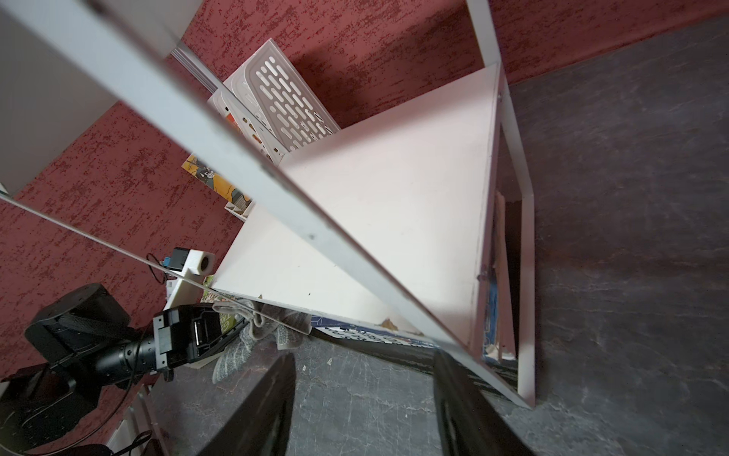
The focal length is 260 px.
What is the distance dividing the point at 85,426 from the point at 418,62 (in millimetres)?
1031

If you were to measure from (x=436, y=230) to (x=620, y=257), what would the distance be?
21.1 centimetres

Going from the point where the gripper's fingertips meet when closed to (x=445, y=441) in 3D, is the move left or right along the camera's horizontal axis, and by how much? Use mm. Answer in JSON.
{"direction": "right", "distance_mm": 27}

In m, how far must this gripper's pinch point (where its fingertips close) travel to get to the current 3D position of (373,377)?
0.247

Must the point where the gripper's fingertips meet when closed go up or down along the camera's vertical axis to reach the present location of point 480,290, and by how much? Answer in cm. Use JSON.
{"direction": "up", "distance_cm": 2.2}

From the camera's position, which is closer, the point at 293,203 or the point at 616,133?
the point at 293,203

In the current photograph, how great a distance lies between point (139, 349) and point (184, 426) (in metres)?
0.251

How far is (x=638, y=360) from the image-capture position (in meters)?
0.194

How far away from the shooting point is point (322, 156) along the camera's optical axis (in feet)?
0.972

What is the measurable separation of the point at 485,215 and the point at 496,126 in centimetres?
6.7

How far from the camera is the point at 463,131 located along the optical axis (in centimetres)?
17.9

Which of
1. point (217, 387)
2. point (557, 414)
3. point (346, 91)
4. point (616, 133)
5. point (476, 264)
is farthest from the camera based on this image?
point (346, 91)

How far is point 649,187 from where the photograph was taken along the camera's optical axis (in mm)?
246

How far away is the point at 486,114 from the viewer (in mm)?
174

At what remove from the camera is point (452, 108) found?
20.0 cm

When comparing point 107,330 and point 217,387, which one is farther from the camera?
point 217,387

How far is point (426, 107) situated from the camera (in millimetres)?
223

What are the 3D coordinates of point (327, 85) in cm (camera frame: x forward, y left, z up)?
(62.5, 7.9, 31.3)

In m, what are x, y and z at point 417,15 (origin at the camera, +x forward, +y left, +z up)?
(0.433, -0.097, 0.329)

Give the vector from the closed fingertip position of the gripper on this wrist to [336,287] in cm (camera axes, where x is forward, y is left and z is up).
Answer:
(7.7, 1.6, 1.1)

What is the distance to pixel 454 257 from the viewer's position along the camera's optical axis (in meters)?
0.132

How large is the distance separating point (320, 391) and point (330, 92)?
0.593 m

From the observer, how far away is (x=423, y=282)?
0.443 ft

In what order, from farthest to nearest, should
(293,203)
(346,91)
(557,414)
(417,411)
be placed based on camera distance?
(346,91) > (417,411) > (557,414) > (293,203)

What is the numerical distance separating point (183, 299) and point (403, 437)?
1.048ft

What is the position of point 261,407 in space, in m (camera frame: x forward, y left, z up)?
(0.067, 0.026, -0.045)

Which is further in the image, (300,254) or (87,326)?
(87,326)
